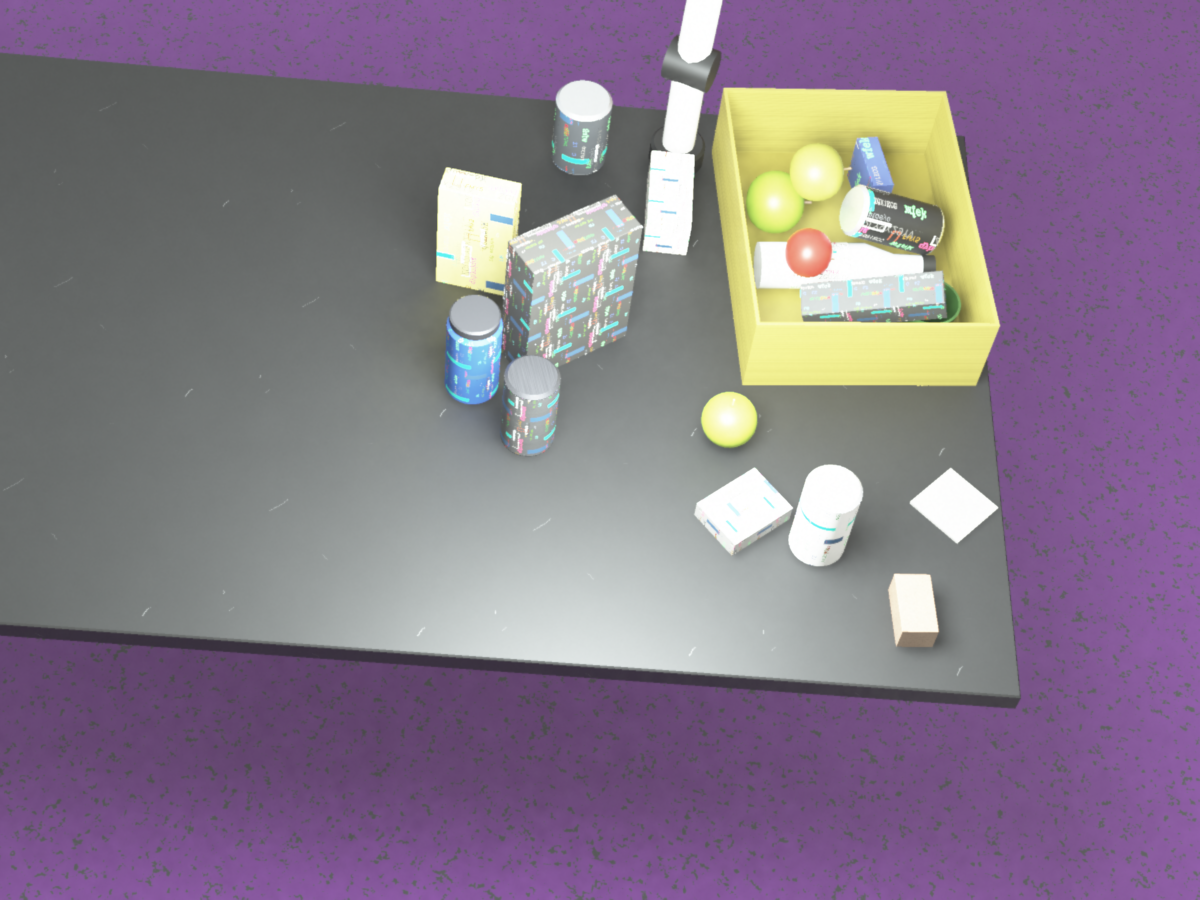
What length does the can at <581, 127> have, in meters?
=> 0.13
Does a 0.1 m opening suffice to grasp the can at <581, 127> across its width?
=> yes
How far from the bottle at <839, 268> is the can at <581, 127>, in meters?
=> 0.38
